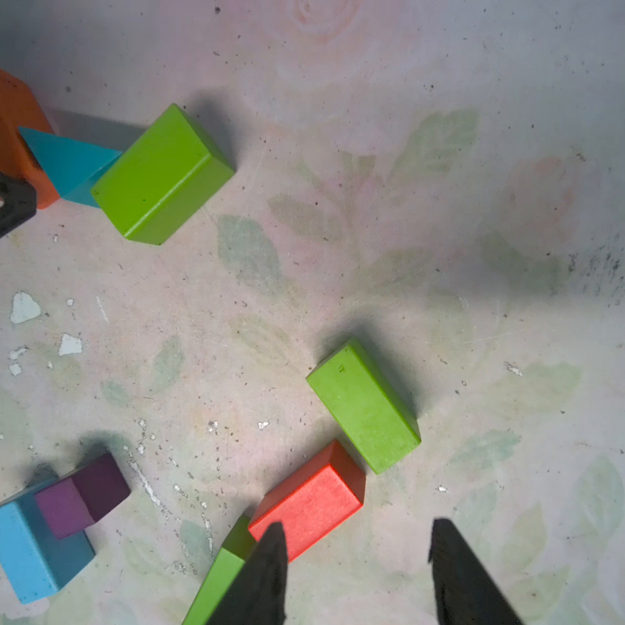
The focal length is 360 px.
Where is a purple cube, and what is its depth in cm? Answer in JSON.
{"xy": [78, 499], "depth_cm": 20.3}
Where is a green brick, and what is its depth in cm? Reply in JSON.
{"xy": [348, 382], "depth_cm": 18.2}
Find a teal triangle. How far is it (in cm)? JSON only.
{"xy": [75, 163], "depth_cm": 18.0}
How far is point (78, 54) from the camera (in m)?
0.203
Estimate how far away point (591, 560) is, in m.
0.216
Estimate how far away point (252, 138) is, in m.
0.201
